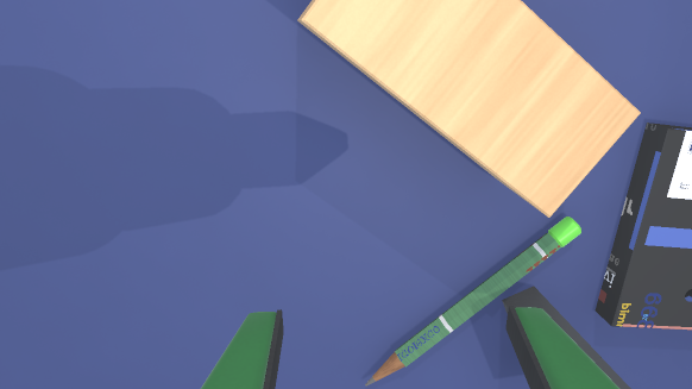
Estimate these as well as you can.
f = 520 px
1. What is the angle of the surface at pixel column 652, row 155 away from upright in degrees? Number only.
0
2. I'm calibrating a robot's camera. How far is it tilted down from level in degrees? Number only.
70
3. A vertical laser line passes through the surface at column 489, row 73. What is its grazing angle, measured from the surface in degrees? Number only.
90
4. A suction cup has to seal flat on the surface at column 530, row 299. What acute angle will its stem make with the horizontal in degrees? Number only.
0
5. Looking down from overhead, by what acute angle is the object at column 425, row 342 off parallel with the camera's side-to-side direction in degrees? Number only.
39
